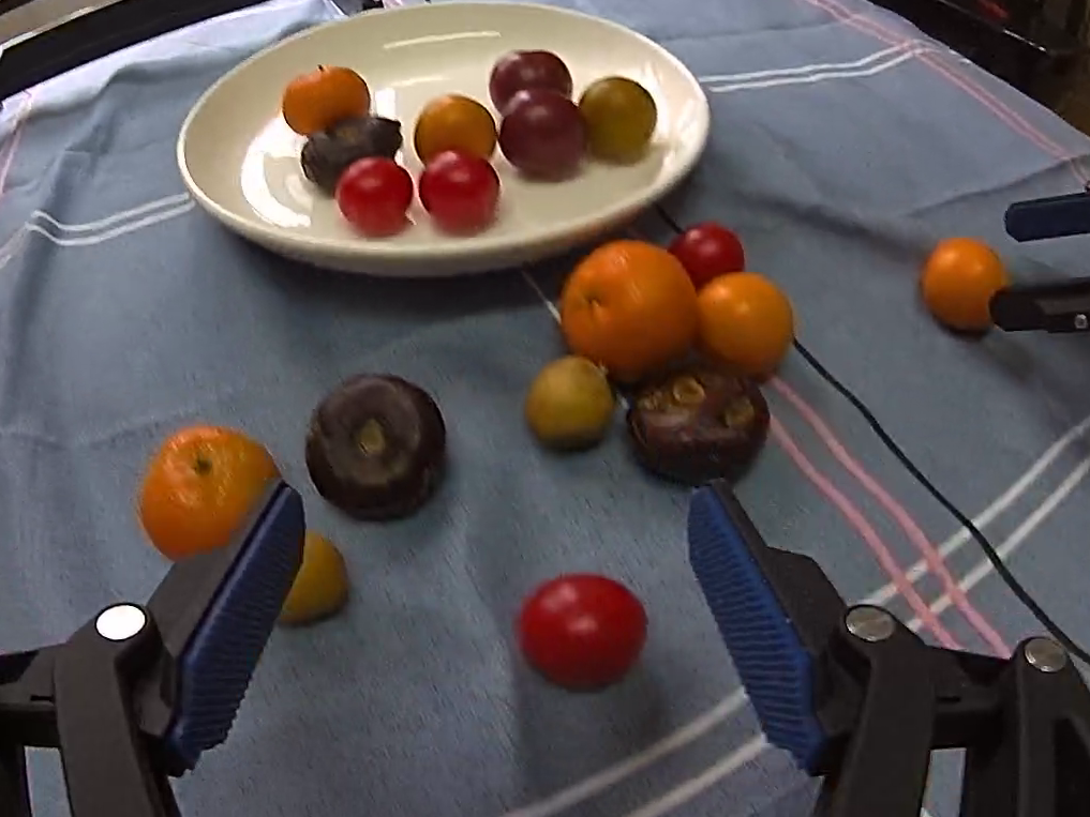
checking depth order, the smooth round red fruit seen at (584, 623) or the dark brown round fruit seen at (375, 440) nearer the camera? The smooth round red fruit.
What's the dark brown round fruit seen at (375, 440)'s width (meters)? 0.040 meters.
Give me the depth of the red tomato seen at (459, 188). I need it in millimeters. 248 millimeters.
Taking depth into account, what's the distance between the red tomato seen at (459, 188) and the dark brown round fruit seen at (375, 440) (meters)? 0.110 meters.
